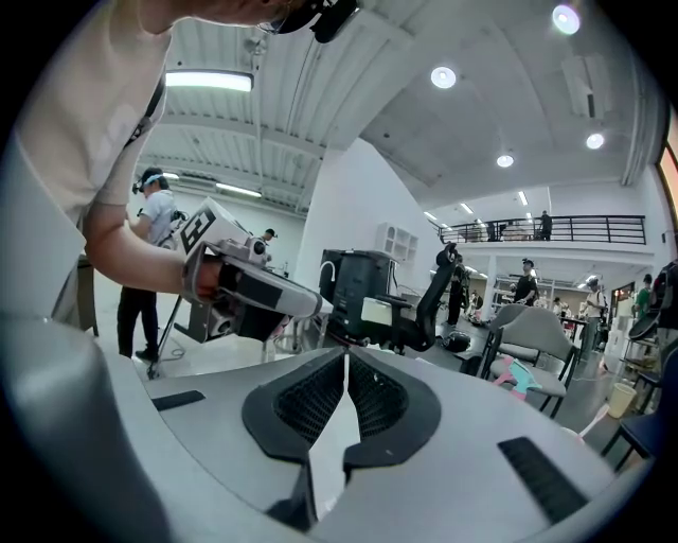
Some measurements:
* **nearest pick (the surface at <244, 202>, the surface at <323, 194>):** the surface at <323, 194>
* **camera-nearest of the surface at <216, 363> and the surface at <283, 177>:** the surface at <216, 363>
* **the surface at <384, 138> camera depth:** 4.39 meters
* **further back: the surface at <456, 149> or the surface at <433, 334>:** the surface at <456, 149>
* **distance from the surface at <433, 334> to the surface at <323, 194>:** 1.85 meters
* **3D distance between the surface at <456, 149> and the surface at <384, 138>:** 2.43 meters
